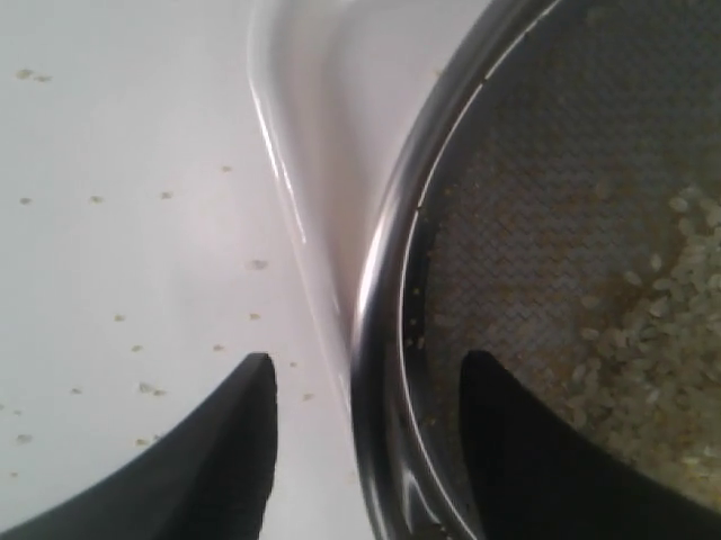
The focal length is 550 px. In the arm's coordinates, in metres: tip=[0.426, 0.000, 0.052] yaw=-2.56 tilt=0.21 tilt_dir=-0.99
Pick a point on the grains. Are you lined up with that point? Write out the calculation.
Grains: pixel (670, 339)
Going straight down, the gripper lands at: (365, 366)
Gap right in the picture ≈ 0.075 m
Gap up in the picture ≈ 0.007 m
Picture right, in the arm's axes = (cos(yaw), sin(yaw)) = (cos(-2.56), sin(-2.56)) = (-0.836, -0.549)
Picture up, in the arm's axes = (-sin(yaw), cos(yaw)) = (0.549, -0.836)
Move = gap right × picture right + gap up × picture up = 0.075 × (-0.836, -0.549) + 0.007 × (0.549, -0.836) = (-0.059, -0.047) m
Goal = tip + move = (0.426, 0.000) + (-0.059, -0.047) = (0.367, -0.047) m
Distance to move = √((-0.059)² + (-0.047)²) = 0.075 m
Lined up (within 0.02 m)? 0.075 ≥ 0.02, so no
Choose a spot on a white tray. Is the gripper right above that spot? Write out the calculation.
White tray: pixel (299, 124)
Going straight down, the gripper lands at: (365, 366)
Gap right in the picture ≈ -0.017 m
Gap up in the picture ≈ 0.059 m
Picture right, in the arm's axes = (cos(yaw), sin(yaw)) = (cos(-2.56), sin(-2.56)) = (-0.836, -0.549)
Picture up, in the arm's axes = (-sin(yaw), cos(yaw)) = (0.549, -0.836)
Move = gap right × picture right + gap up × picture up = -0.017 × (-0.836, -0.549) + 0.059 × (0.549, -0.836) = (0.047, -0.040) m
Goal = tip + move = (0.426, 0.000) + (0.047, -0.040) = (0.473, -0.040) m
Distance to move = √(0.047² + (-0.040)²) = 0.062 m
Lined up (within 0.02 m)? 0.062 ≥ 0.02, so no
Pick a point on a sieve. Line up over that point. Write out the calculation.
Sieve: pixel (389, 291)
Going straight down, the gripper lands at: (365, 366)
Gap right in the picture ≈ 0.006 m
Gap up in the picture ≈ 0.019 m
Picture right, in the arm's axes = (cos(yaw), sin(yaw)) = (cos(-2.56), sin(-2.56)) = (-0.836, -0.549)
Picture up, in the arm's axes = (-sin(yaw), cos(yaw)) = (0.549, -0.836)
Move = gap right × picture right + gap up × picture up = 0.006 × (-0.836, -0.549) + 0.019 × (0.549, -0.836) = (0.005, -0.019) m
Goal = tip + move = (0.426, 0.000) + (0.005, -0.019) = (0.431, -0.019) m
Distance to move = √(0.005² + (-0.019)²) = 0.01965 m
Lined up already (within 0.02 m)? 0.01965 < 0.02, so yes
